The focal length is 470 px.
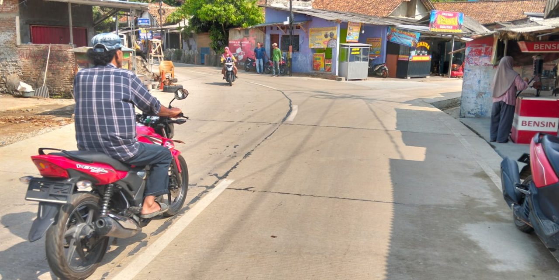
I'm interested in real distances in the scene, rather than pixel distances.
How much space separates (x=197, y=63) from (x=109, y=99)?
3691cm

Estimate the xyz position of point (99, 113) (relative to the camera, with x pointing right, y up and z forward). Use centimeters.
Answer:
(-144, 21, 376)

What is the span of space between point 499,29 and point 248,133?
5163 mm

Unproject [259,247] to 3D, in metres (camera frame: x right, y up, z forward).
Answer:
(-0.18, -0.98, 4.28)

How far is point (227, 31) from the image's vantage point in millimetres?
36781

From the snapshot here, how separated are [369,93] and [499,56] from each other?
22.9ft

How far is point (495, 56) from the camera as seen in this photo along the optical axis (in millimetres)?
10320

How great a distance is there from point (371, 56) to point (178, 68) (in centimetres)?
1267

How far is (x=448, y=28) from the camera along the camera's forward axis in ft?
88.8

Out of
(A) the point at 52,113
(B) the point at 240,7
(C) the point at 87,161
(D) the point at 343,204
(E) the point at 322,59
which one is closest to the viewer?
(C) the point at 87,161

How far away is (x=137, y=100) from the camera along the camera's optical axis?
155 inches

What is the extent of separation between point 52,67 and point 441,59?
23999 millimetres

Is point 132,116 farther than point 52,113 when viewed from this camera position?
No

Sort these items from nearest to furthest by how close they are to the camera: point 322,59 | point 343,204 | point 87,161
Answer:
point 87,161 → point 343,204 → point 322,59

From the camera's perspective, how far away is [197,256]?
13.5 ft

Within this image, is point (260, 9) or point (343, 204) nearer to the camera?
point (343, 204)

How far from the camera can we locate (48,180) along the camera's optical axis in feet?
11.2

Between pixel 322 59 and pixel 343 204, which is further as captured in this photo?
pixel 322 59

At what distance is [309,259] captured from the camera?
405 cm

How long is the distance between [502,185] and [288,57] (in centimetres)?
2343

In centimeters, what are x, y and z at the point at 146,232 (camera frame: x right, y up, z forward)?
(-132, -91, 465)

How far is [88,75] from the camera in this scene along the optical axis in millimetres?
3771

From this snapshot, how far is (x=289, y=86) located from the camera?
64.8 feet
